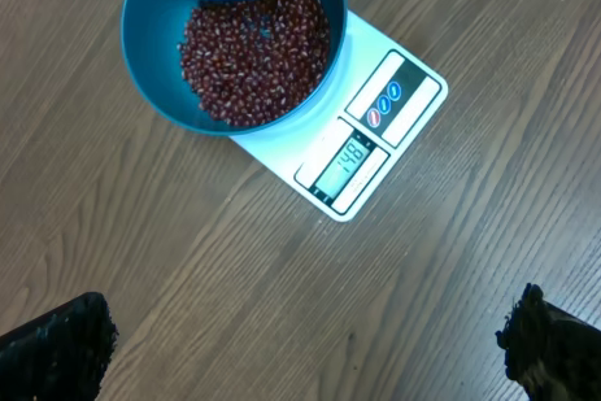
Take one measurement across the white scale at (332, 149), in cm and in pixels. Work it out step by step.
Physical span ≈ 15.3 cm
Edges: (287, 184), (397, 44)
Apparent span = sqrt((397 - 287)^2 + (184 - 44)^2) = 178 px
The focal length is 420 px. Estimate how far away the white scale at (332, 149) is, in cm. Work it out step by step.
Depth = focal length * physical span / apparent span = 420 * 15.3 / 178 = 36.1 cm
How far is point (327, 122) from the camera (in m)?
0.364
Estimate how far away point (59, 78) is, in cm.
43.0
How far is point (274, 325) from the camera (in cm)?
37.9
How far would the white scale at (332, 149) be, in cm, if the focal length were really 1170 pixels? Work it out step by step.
Depth = focal length * physical span / apparent span = 1170 * 15.3 / 178 = 100.6 cm
